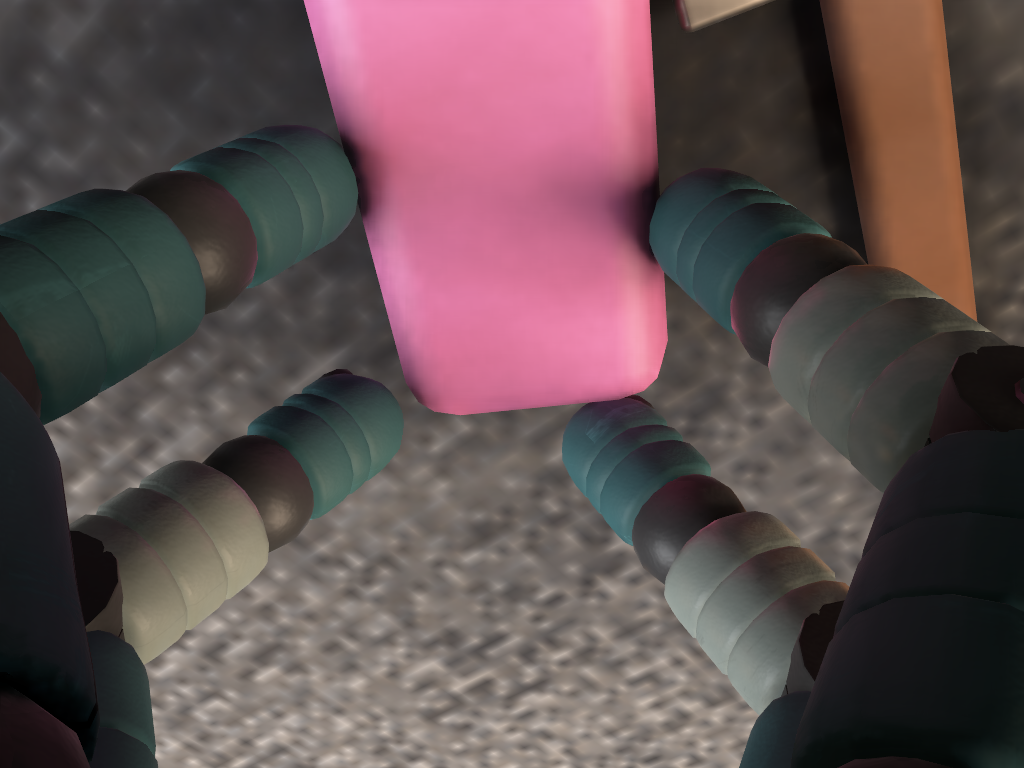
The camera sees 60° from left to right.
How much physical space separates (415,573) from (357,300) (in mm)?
70

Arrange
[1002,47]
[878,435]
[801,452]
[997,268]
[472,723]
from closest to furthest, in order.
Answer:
[878,435], [1002,47], [997,268], [801,452], [472,723]

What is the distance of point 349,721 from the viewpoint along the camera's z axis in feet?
0.756

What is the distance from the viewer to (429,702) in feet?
0.736

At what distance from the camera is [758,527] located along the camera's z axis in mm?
113

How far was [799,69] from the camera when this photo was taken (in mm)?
129

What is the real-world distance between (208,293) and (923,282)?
107mm

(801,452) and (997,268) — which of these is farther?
(801,452)

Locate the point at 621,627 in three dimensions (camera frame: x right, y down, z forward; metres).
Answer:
(0.025, 0.056, 0.205)

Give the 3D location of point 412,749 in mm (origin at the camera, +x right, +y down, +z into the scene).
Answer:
(-26, 97, 237)

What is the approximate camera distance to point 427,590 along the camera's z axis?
199mm

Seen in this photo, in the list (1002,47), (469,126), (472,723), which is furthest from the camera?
(472,723)

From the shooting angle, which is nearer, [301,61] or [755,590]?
[755,590]

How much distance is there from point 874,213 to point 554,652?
12.6 centimetres

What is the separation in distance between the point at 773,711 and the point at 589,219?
6.1cm

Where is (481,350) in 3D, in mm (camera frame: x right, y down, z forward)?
(-4, -5, 124)

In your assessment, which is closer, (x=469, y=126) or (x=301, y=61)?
(x=469, y=126)

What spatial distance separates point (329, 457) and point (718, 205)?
6.0 centimetres

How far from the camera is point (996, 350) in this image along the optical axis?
0.080 metres

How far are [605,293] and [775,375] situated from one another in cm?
3.0

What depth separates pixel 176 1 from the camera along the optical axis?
4.98 inches

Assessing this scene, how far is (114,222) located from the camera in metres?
0.085

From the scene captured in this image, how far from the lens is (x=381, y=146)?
10.7 centimetres
